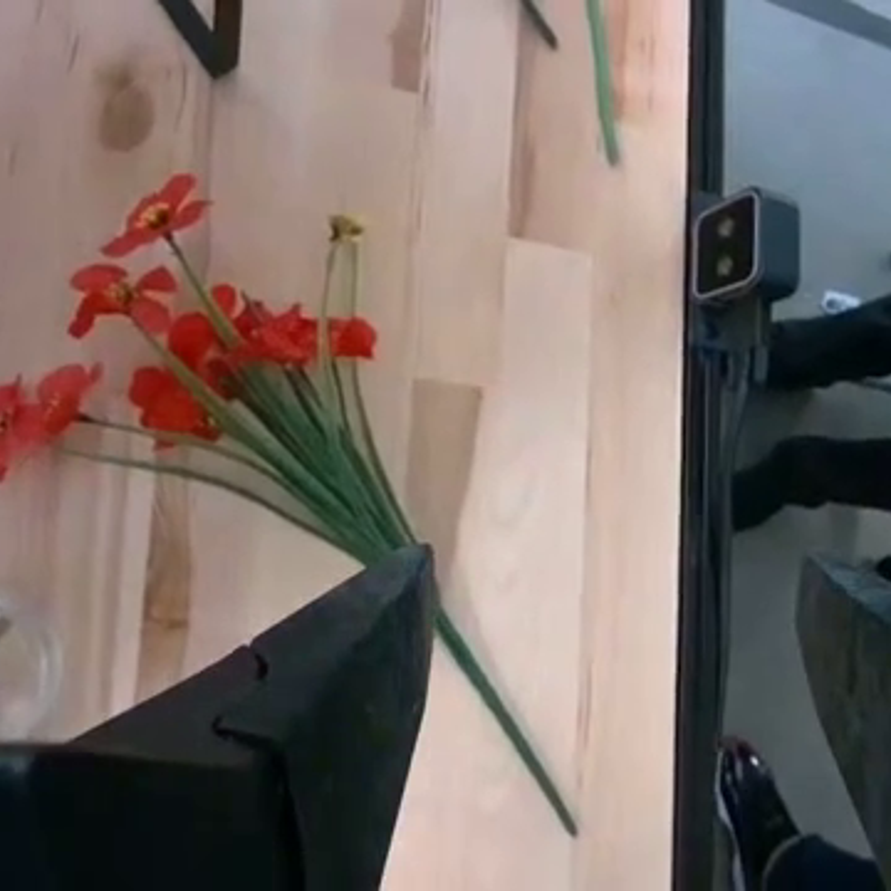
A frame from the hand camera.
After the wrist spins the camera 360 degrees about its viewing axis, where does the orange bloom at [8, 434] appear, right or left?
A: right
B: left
B
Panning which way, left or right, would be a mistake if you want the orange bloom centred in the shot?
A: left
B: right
B
